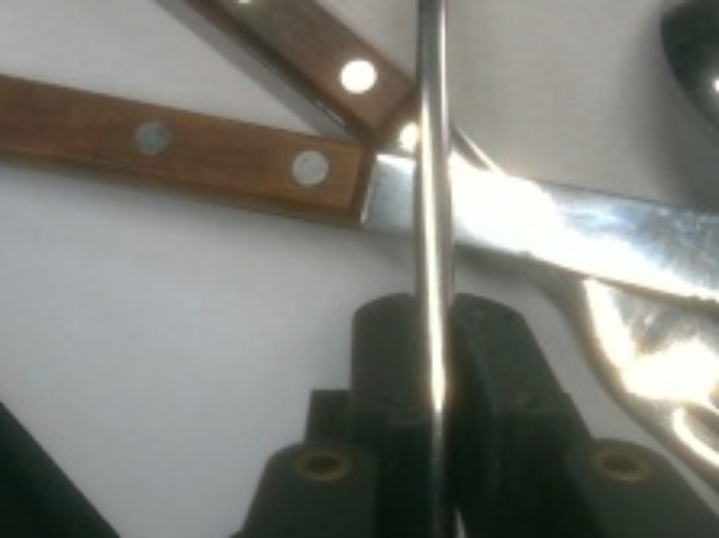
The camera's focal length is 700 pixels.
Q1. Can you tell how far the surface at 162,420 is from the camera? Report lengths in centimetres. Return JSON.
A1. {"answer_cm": 11.8}

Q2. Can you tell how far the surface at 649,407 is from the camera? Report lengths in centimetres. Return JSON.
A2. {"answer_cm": 11.0}

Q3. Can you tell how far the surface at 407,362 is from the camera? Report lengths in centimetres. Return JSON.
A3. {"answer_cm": 8.0}

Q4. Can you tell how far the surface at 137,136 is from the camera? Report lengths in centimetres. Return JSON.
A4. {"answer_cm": 11.8}

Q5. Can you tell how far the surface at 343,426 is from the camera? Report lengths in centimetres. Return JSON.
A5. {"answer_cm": 7.4}

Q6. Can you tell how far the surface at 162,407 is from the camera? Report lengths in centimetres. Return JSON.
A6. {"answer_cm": 11.9}

